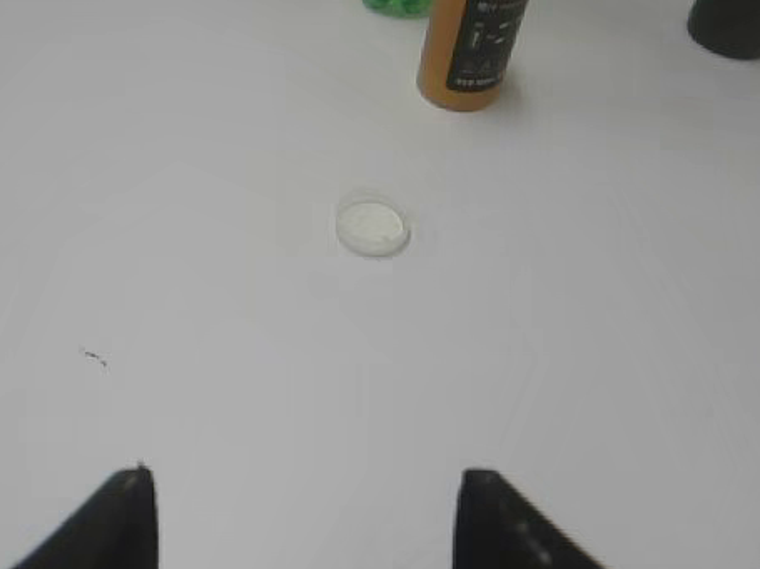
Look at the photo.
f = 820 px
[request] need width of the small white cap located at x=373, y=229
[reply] approx. 3.8 centimetres
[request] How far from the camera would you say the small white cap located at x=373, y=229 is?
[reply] approx. 43.9 centimetres
